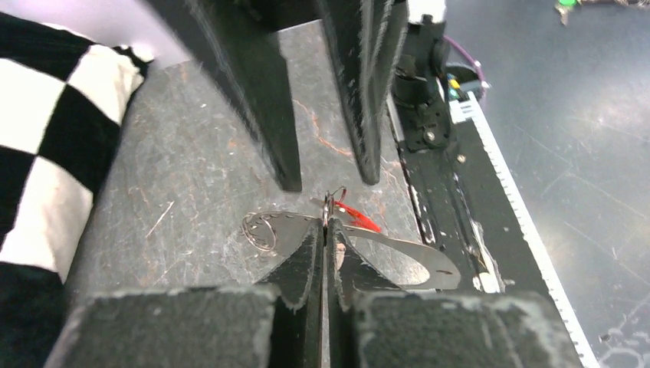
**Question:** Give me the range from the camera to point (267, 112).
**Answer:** 127 millimeters

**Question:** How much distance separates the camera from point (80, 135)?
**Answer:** 537 millimeters

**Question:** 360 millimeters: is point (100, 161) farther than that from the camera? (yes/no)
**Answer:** yes

